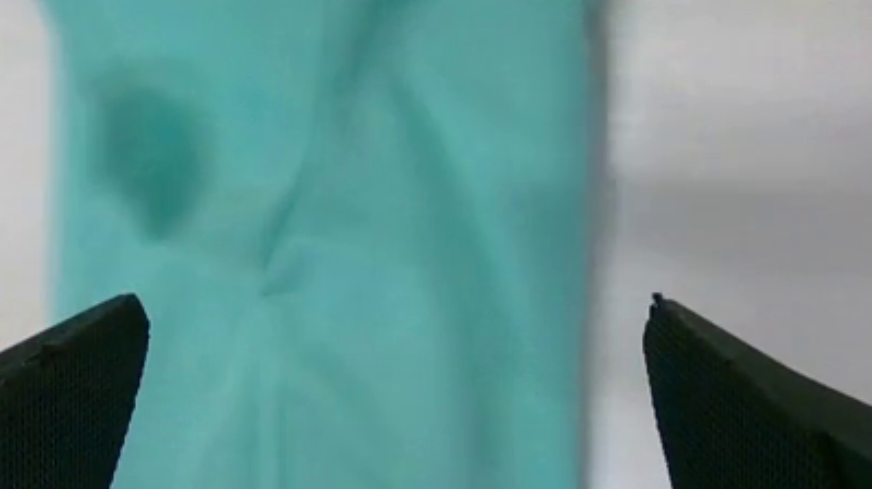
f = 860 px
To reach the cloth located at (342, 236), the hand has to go left.
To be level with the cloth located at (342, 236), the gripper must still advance 4 in.
